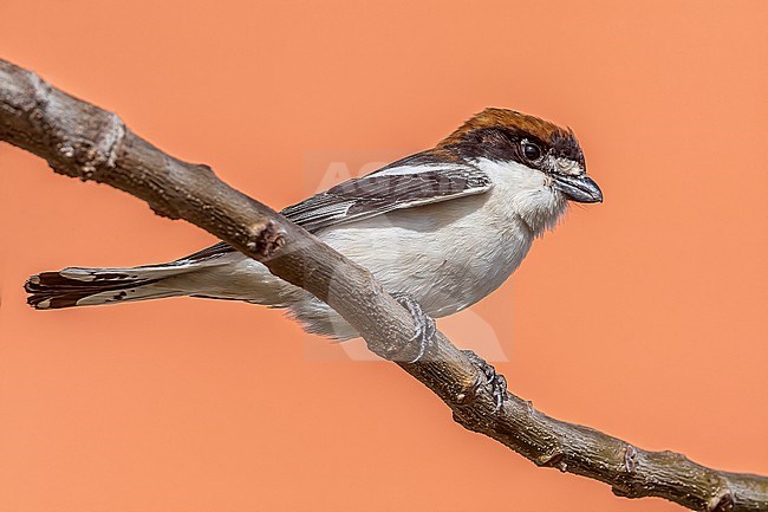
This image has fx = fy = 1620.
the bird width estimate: 0.050 meters
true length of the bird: 0.168 meters
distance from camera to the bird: 0.472 meters
